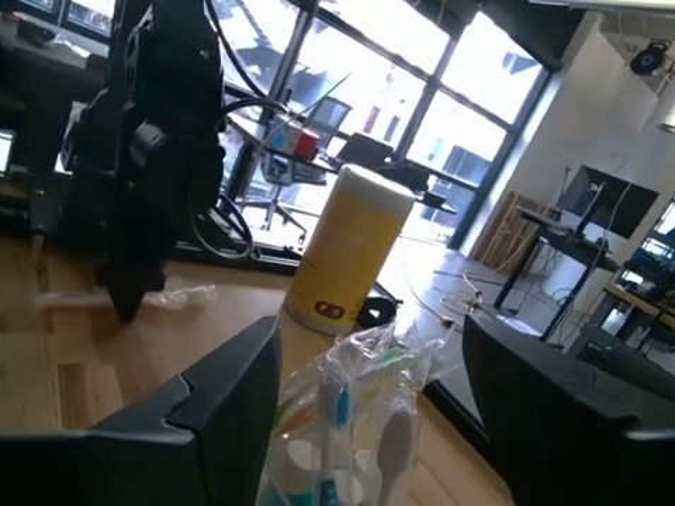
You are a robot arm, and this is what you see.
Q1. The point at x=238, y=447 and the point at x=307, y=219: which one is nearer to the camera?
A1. point at x=238, y=447

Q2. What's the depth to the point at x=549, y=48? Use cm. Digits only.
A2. 471

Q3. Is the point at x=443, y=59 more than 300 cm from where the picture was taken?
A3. yep

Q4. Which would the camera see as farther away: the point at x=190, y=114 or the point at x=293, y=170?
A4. point at x=293, y=170

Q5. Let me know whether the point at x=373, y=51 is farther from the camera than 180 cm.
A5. yep

